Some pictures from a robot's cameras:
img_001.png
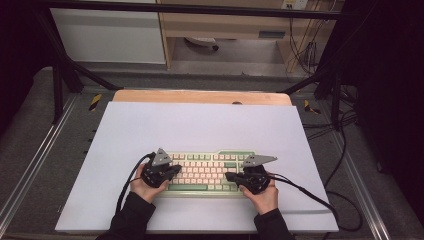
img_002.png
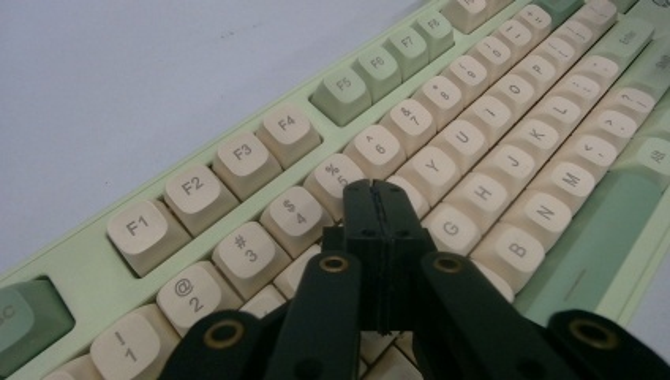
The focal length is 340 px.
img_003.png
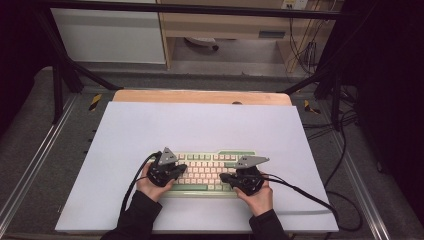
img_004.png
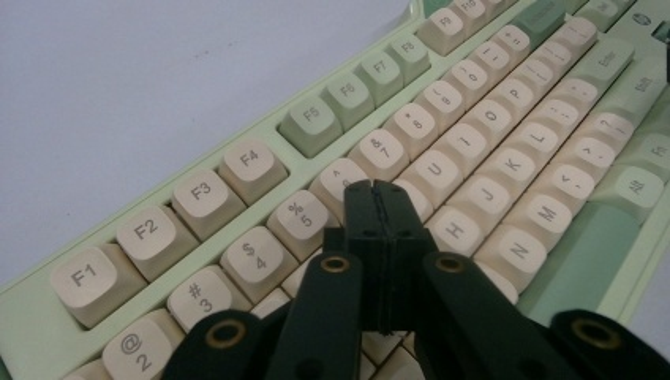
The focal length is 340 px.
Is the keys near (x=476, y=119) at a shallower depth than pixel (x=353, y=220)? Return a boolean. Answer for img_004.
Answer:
False
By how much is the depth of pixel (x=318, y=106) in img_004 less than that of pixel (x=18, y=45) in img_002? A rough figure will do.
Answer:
3 inches
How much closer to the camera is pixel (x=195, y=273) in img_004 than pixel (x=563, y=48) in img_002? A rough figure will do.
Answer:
2 inches
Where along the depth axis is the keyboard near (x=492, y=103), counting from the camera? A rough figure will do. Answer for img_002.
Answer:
Roughly 5 inches
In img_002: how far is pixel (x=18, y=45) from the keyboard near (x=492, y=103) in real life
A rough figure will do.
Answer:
Roughly 10 inches
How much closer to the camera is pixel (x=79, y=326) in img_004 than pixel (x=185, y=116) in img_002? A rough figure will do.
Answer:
3 inches
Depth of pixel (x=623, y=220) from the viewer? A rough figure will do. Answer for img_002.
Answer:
Roughly 5 inches
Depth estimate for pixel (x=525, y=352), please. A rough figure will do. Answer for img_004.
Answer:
Roughly 2 inches
